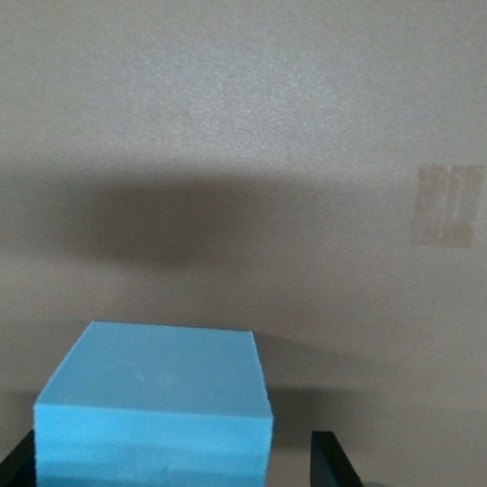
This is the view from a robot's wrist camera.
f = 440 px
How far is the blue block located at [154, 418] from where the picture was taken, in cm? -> 10.9 centimetres.
